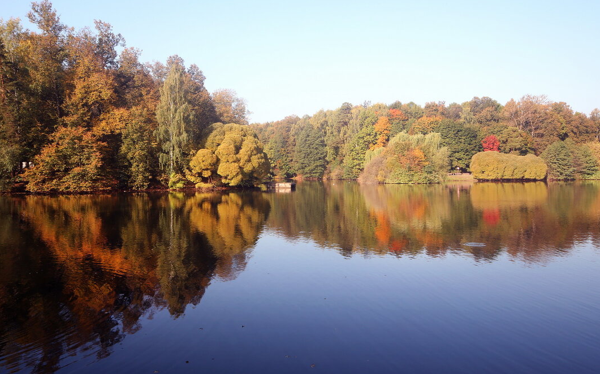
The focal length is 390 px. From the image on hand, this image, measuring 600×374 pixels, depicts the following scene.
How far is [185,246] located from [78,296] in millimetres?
6011

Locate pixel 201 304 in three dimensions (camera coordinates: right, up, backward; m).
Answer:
(-2.37, -2.84, -9.40)

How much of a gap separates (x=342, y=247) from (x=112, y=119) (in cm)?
3657

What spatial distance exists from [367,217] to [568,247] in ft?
36.3

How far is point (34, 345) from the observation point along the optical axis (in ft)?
23.5

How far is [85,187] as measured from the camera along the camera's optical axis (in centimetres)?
3990

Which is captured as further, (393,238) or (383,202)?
(383,202)

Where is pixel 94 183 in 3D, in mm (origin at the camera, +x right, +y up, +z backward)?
(-21302, 322, -40487)

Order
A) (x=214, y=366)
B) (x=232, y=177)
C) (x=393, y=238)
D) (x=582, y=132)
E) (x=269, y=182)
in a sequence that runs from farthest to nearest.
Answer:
(x=582, y=132) → (x=269, y=182) → (x=232, y=177) → (x=393, y=238) → (x=214, y=366)

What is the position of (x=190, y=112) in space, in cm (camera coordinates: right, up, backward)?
(-1323, 902, -4728)

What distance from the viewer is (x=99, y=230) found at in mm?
18691

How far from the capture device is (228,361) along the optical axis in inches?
262

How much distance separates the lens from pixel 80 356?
6778 millimetres

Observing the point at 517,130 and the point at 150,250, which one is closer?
the point at 150,250

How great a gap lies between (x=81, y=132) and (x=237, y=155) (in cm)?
1666

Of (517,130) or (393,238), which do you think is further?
(517,130)

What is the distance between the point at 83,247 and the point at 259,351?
36.5 ft

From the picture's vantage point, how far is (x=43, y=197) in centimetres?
3668

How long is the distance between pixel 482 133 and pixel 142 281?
7234 cm

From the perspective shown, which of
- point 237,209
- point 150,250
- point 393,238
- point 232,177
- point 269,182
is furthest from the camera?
point 269,182

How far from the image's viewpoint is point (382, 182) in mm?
65386

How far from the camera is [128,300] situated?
9514 mm

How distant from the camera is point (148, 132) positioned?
45.7 meters
